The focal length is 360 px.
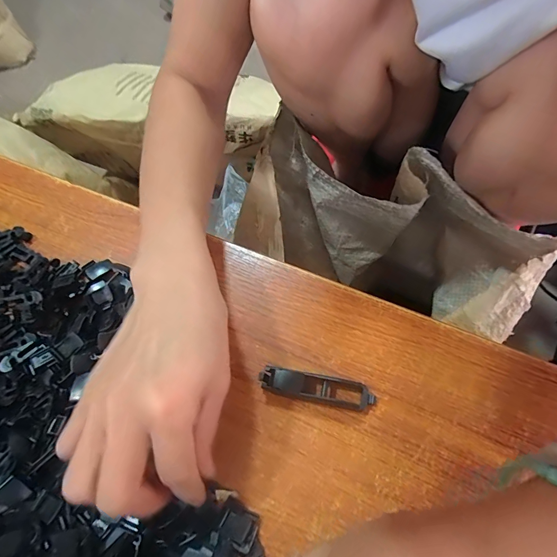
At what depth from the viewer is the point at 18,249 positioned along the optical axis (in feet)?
0.966

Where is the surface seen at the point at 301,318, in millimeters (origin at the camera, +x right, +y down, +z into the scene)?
(17, 30, 267)

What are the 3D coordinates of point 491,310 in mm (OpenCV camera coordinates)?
(183, 27, 309)

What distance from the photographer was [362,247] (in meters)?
0.430

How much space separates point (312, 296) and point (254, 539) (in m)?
0.159

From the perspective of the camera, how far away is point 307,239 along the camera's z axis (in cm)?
46.2

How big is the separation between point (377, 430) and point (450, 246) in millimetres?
284

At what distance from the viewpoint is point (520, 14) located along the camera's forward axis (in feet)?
0.589

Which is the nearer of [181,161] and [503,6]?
[503,6]

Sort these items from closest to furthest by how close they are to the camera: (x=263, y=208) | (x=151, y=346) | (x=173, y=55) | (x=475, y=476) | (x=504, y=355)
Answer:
(x=151, y=346)
(x=475, y=476)
(x=504, y=355)
(x=173, y=55)
(x=263, y=208)

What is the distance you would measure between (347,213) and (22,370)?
31.6cm

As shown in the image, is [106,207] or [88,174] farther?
[88,174]

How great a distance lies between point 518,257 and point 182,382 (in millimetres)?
368

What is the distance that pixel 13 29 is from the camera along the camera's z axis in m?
1.358

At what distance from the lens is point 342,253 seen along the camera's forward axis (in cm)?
43.9

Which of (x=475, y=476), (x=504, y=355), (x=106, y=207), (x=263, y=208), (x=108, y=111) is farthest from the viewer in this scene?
(x=108, y=111)

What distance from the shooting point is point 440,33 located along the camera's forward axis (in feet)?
0.676

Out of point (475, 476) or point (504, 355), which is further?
point (504, 355)

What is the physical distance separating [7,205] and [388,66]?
339mm

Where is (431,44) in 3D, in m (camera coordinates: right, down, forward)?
(0.092, -0.141, 0.216)

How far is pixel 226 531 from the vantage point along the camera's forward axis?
21.0 centimetres

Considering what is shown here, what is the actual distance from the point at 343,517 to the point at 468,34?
0.944 feet

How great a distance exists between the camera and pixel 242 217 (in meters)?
0.383
